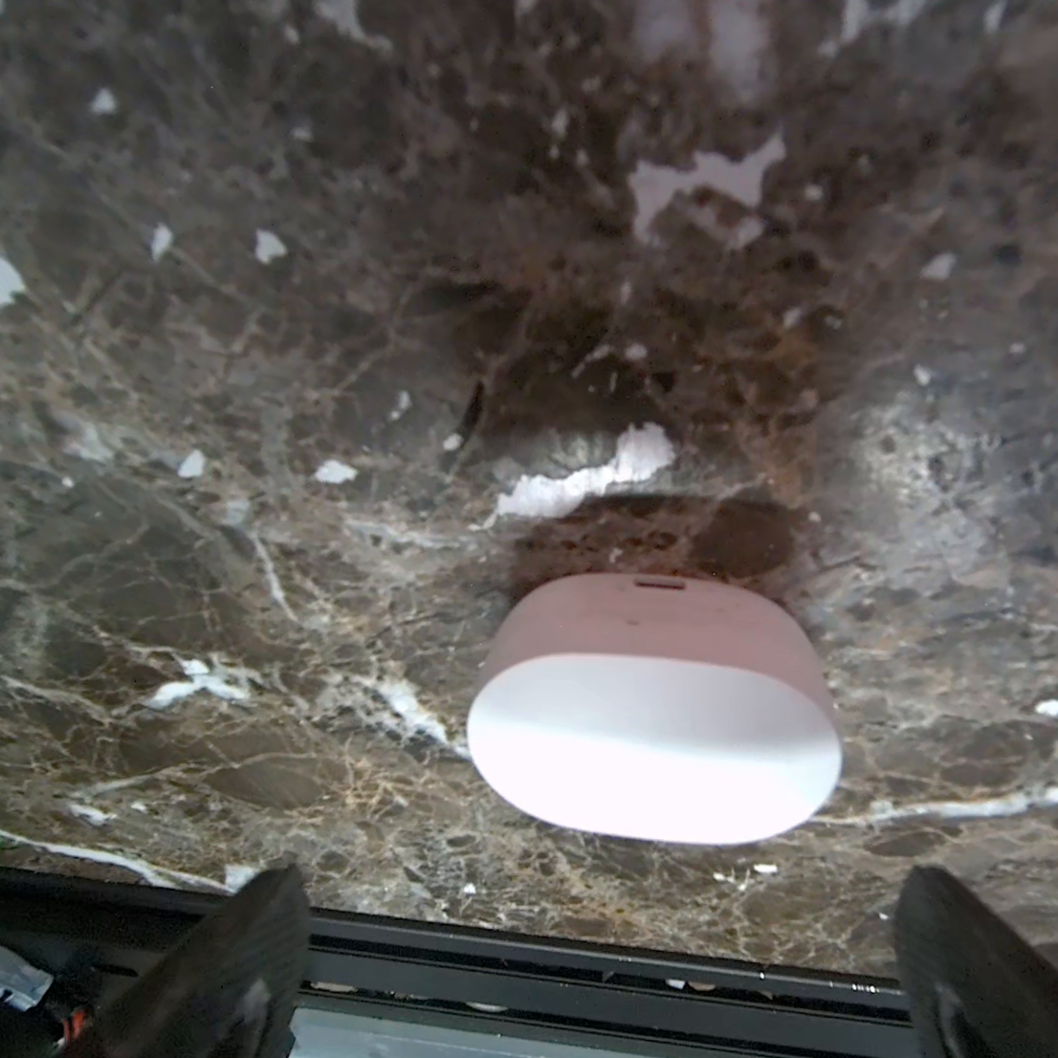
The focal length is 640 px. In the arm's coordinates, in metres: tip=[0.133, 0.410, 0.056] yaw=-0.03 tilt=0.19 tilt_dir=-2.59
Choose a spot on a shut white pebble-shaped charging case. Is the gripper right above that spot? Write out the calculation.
Shut white pebble-shaped charging case: at (655, 725)
Where the gripper would land: (604, 795)
Gap right in the image ≈ 0.008 m
Gap up in the image ≈ 0.017 m
Image right, in the arm's axes = (cos(yaw), sin(yaw)) = (cos(-0.03), sin(-0.03)) = (1.000, -0.030)
Image up, in the arm's axes = (-sin(yaw), cos(yaw)) = (0.030, 1.000)
Move = gap right × image right + gap up × image up = 0.008 × (1.000, -0.030) + 0.017 × (0.030, 1.000) = (0.009, 0.017) m
New position = tip + move = (0.133, 0.410) + (0.009, 0.017) = (0.142, 0.427) m
Length of the move = √(0.009² + 0.017²) = 0.019 m
Lined up (within 0.02 m)? 0.019 < 0.02, so yes
